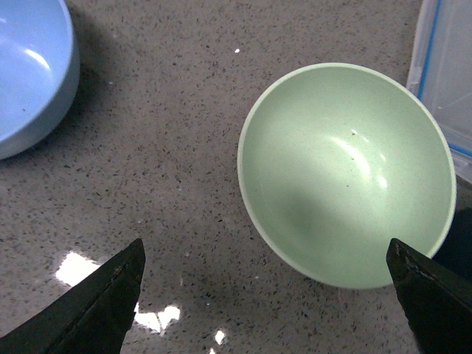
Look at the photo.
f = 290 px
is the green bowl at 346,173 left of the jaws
nope
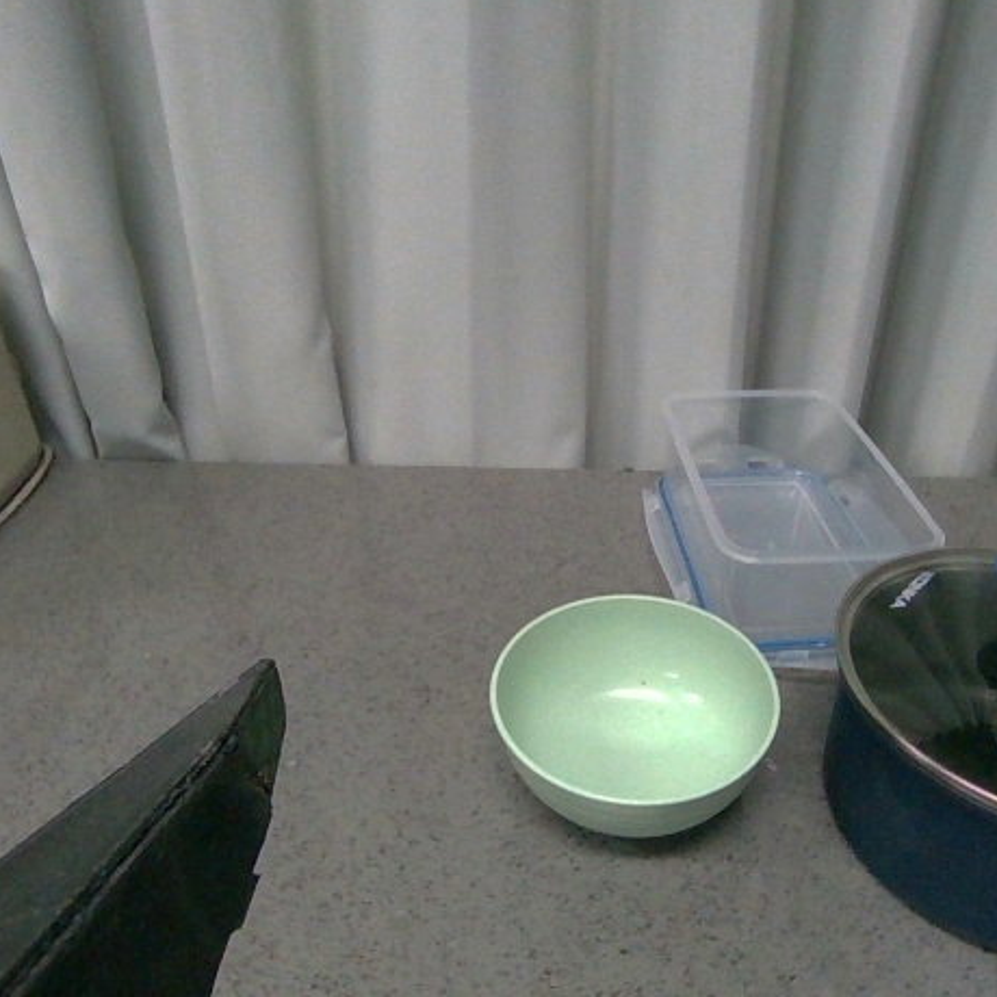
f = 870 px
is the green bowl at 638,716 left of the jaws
nope
